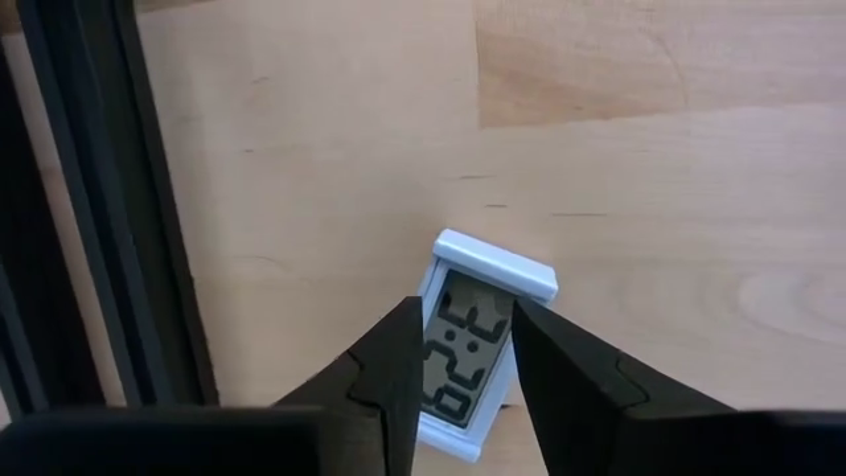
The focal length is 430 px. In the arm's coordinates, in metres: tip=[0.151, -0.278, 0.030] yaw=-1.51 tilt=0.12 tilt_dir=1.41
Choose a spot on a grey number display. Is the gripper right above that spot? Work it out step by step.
Grey number display: at (465, 347)
Spot straight below the gripper: (466, 306)
Offset right in the picture ≈ 0.000 m
Offset up in the picture ≈ -0.011 m
Picture right, in the arm's axes = (cos(yaw), sin(yaw)) = (cos(-1.51), sin(-1.51)) = (0.061, -0.998)
Picture up, in the arm's axes = (-sin(yaw), cos(yaw)) = (0.998, 0.061)
Move = offset right · picture right + offset up · picture up = 0.000 · (0.061, -0.998) + (-0.011) · (0.998, 0.061) = (-0.011, -0.001) m
Target = tip + move = (0.151, -0.278) + (-0.011, -0.001) = (0.140, -0.279) m
Distance to move = √((-0.011)² + (-0.001)²) = 0.011 m
Lined up (within 0.02 m)? 0.011 < 0.02, so yes
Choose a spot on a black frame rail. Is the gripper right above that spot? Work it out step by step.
Black frame rail: at (91, 198)
Spot straight below the gripper: (466, 306)
Offset right in the picture ≈ -0.116 m
Offset up in the picture ≈ 0.025 m
Picture right, in the arm's axes = (cos(yaw), sin(yaw)) = (cos(-1.51), sin(-1.51)) = (0.061, -0.998)
Picture up, in the arm's axes = (-sin(yaw), cos(yaw)) = (0.998, 0.061)
Move = offset right · picture right + offset up · picture up = -0.116 · (0.061, -0.998) + 0.025 · (0.998, 0.061) = (0.018, 0.117) m
Target = tip + move = (0.151, -0.278) + (0.018, 0.117) = (0.169, -0.161) m
Distance to move = √(0.018² + 0.117²) = 0.118 m
Lined up (within 0.02 m)? 0.118 ≥ 0.02, so no
